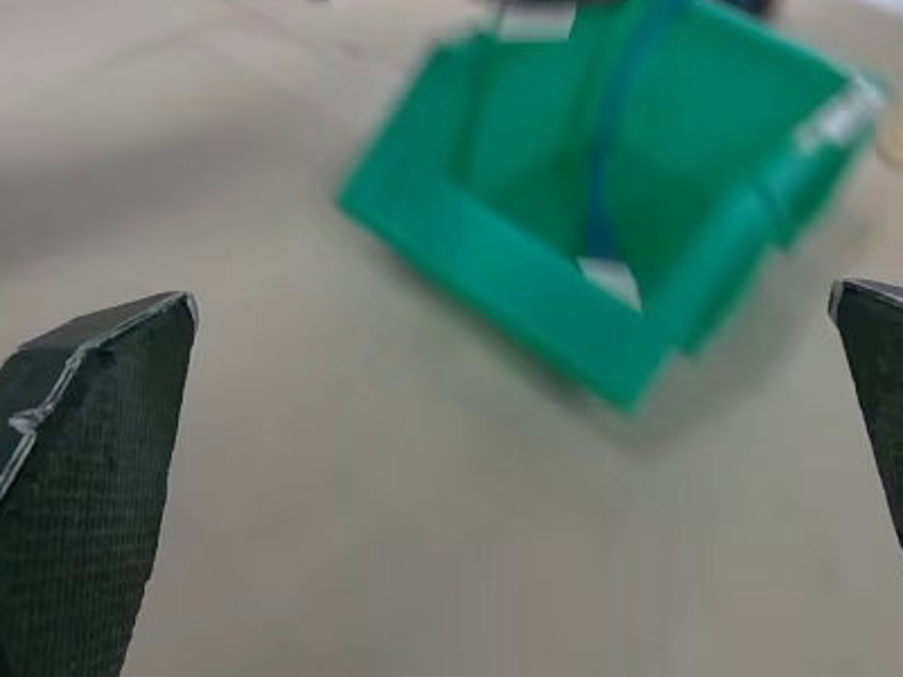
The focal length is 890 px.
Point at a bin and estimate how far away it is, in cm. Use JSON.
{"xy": [513, 249], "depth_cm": 27.6}
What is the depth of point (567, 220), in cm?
35.0
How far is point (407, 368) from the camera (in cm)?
27.9
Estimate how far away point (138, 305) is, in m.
0.090
